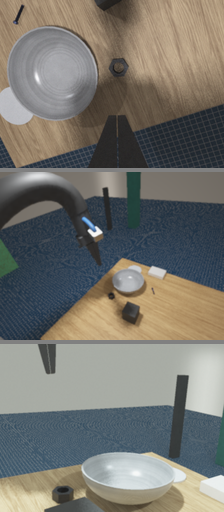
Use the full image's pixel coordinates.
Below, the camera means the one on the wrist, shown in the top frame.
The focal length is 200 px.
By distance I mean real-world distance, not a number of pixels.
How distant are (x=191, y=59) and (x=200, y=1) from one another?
97 mm

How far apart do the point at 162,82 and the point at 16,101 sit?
0.304 meters

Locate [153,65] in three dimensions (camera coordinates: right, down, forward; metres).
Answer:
(0.078, -0.035, 0.373)

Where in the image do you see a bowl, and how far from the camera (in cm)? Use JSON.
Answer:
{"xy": [52, 73], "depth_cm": 40.1}

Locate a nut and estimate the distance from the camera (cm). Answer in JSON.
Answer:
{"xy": [114, 71], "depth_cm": 37.0}

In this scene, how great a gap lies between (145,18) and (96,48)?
104 mm

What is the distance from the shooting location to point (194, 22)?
0.348m

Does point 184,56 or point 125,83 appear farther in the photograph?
point 125,83

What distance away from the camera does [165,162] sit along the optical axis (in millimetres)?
1190

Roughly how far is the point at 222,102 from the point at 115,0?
26.3 cm

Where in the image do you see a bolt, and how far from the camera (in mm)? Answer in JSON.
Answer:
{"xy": [18, 15], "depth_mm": 383}

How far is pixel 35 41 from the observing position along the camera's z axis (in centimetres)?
37.1

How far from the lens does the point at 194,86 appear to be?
0.371m

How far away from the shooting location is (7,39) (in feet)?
1.324

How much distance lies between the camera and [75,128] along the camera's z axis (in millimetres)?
423

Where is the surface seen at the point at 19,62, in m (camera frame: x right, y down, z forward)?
(-0.174, -0.040, 0.380)

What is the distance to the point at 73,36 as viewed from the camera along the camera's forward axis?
0.332 metres

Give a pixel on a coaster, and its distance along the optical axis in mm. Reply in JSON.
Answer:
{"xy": [12, 108], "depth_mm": 430}

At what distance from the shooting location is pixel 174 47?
1.187 ft
